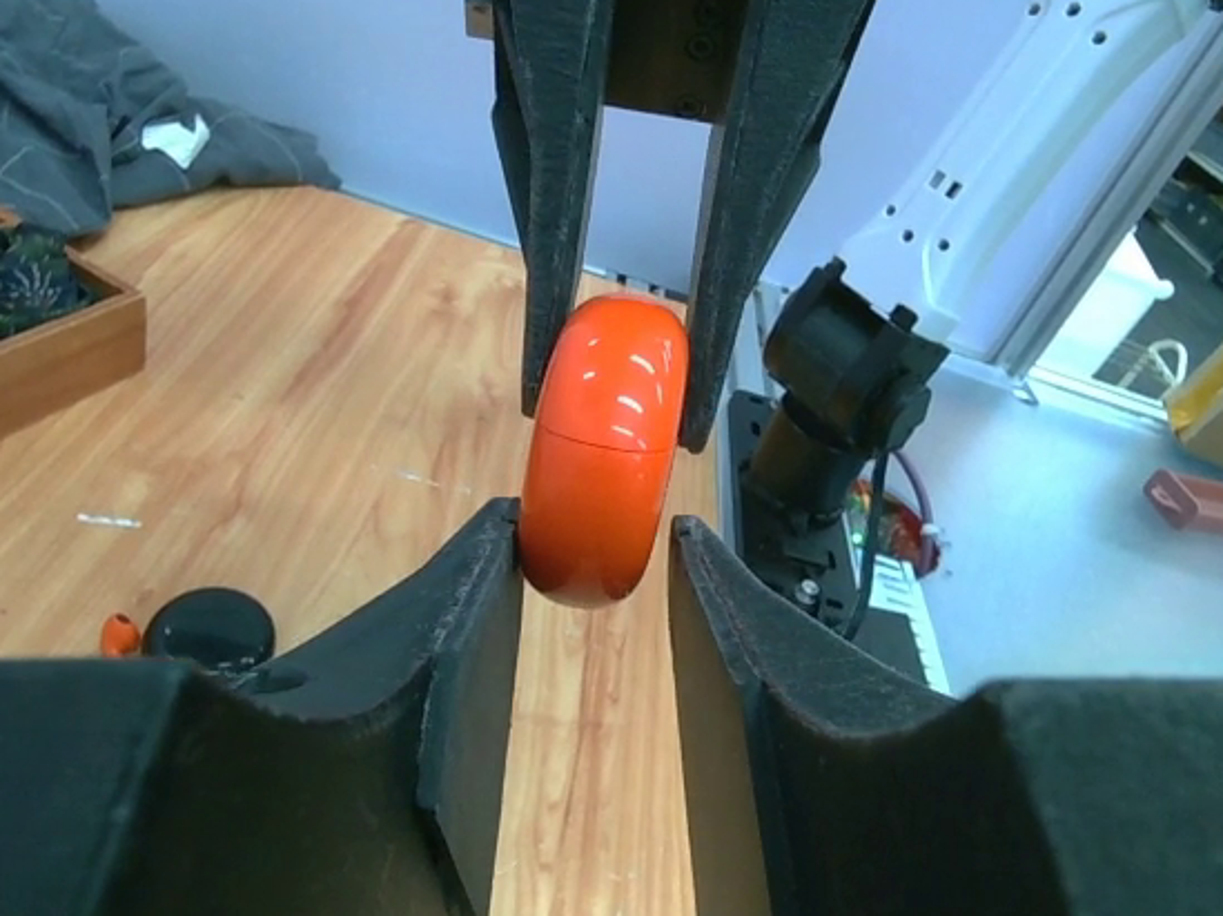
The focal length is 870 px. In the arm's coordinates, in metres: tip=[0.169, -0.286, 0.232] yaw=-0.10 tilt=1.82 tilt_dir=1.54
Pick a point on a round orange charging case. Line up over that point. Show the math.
Round orange charging case: at (611, 397)
Spot straight below the gripper: (593, 523)
Error right in the image ≈ -0.007 m, ignoring height (the point only appears right of the landing spot because of the viewpoint)
Error up in the image ≈ -0.017 m, ignoring height (the point only appears above the landing spot because of the viewpoint)
Image right, in the arm's axes = (cos(yaw), sin(yaw)) = (cos(-0.10), sin(-0.10)) = (0.995, -0.100)
Image up, in the arm's axes = (-sin(yaw), cos(yaw)) = (0.100, 0.995)
Move = error right × image right + error up × image up = -0.007 × (0.995, -0.100) + (-0.017) × (0.100, 0.995) = (-0.009, -0.016) m
New position = tip + move = (0.169, -0.286) + (-0.009, -0.016) = (0.160, -0.302) m
Distance to move = √((-0.009)² + (-0.016)²) = 0.018 m
Lined up before moving (within 0.02 m)? 0.018 < 0.02, so yes
